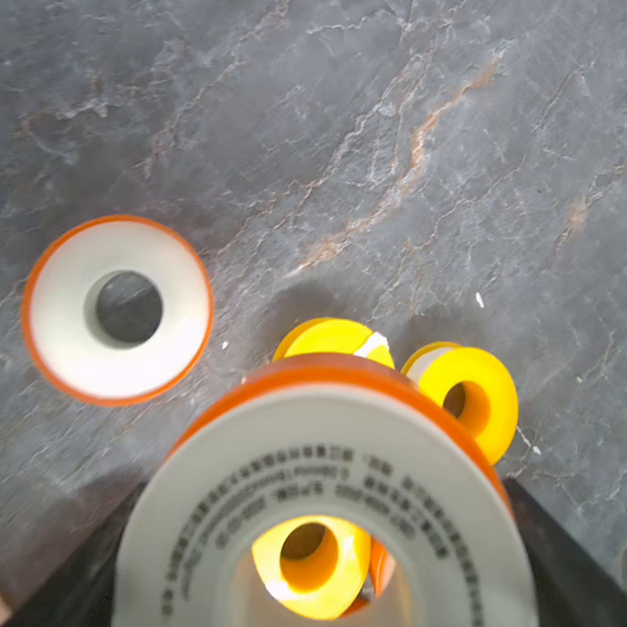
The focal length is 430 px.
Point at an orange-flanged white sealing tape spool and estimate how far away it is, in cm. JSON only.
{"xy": [111, 372], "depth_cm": 17.4}
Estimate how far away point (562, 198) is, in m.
0.266
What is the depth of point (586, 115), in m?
0.275
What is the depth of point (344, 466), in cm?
7.5
